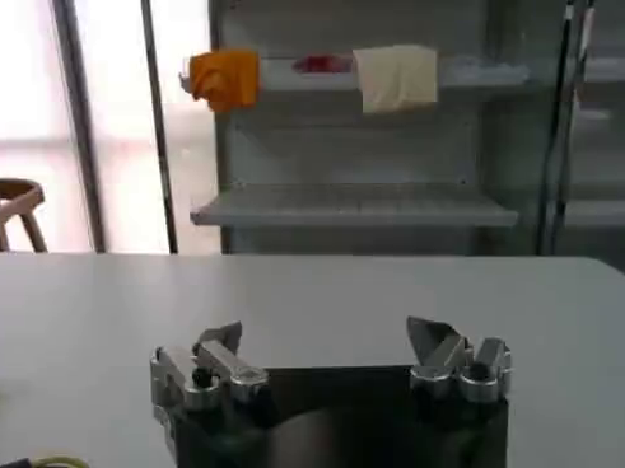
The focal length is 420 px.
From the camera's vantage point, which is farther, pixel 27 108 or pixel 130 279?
pixel 27 108

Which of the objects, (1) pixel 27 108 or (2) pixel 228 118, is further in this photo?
(1) pixel 27 108

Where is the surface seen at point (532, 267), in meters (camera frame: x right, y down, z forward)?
(0.298, 0.046, 0.565)

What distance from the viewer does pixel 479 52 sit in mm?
1368

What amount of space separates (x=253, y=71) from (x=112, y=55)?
3.113 ft

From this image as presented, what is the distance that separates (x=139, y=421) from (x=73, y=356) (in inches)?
5.09

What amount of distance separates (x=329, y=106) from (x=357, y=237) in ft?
1.51

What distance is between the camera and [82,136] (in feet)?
5.93

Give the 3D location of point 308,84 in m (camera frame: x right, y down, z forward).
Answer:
(-0.010, -0.387, 1.099)

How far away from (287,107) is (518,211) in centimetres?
80.9

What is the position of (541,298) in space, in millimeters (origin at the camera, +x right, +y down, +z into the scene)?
(262, 73, 476)

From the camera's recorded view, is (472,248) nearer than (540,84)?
No

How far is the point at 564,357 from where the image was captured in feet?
1.18

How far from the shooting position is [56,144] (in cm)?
185.5

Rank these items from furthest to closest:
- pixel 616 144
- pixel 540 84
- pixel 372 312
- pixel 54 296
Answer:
pixel 616 144 > pixel 540 84 > pixel 54 296 > pixel 372 312

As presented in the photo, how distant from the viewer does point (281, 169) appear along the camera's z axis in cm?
151.3

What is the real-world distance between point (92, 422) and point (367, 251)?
127.6 centimetres

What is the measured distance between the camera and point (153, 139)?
1.77 metres

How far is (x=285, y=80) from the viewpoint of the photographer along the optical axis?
110.2 cm

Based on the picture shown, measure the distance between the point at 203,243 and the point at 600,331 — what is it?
1.55 meters

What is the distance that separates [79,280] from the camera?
1.855 feet

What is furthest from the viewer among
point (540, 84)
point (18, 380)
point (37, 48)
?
point (37, 48)

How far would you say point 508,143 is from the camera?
1326 mm
